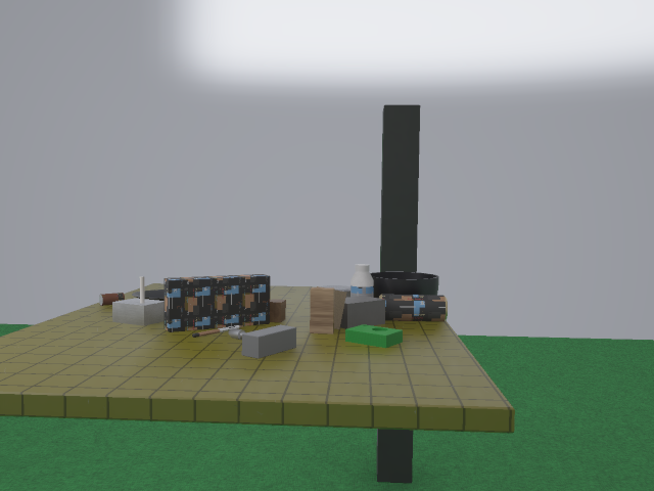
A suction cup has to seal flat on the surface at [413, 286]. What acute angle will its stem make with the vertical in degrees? 88
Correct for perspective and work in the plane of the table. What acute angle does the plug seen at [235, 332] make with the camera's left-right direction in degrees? 42
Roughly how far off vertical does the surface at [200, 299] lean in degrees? 0
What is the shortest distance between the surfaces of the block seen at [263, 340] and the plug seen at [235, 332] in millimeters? 61
